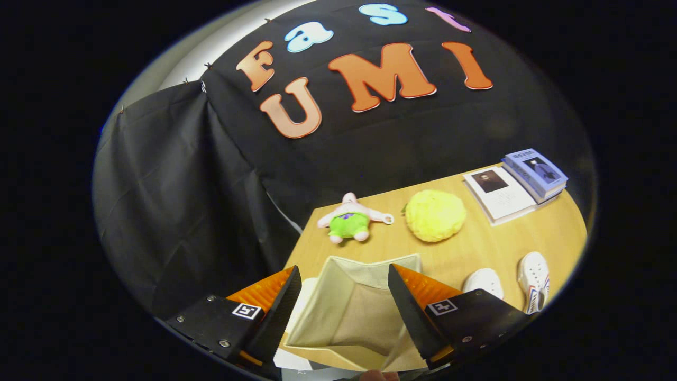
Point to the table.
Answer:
[529, 233]

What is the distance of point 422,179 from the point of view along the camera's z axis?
738mm

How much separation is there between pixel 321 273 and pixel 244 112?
92.6 cm

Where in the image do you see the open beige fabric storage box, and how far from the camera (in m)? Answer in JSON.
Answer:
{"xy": [354, 312], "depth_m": 0.332}

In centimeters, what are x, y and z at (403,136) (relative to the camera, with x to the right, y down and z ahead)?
(24.6, -28.6, 63.8)

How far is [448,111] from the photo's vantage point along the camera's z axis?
0.51 meters

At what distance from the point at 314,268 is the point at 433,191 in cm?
46.4

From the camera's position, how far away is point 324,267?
0.29 m

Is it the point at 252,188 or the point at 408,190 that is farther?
the point at 252,188

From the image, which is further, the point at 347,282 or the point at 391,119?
the point at 391,119

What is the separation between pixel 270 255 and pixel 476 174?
117.3 centimetres

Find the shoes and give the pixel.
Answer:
(534,280)

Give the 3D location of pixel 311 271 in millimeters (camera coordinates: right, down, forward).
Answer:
(-109, 285, 532)

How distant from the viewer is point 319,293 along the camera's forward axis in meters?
0.26

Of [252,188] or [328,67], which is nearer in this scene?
[328,67]

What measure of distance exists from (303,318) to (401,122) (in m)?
0.75

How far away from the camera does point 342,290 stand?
342 millimetres

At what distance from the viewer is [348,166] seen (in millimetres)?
800

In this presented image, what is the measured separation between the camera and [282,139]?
0.79m

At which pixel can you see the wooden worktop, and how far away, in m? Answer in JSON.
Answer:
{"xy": [475, 248], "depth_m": 0.319}

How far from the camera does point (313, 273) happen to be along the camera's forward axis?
1.702 feet
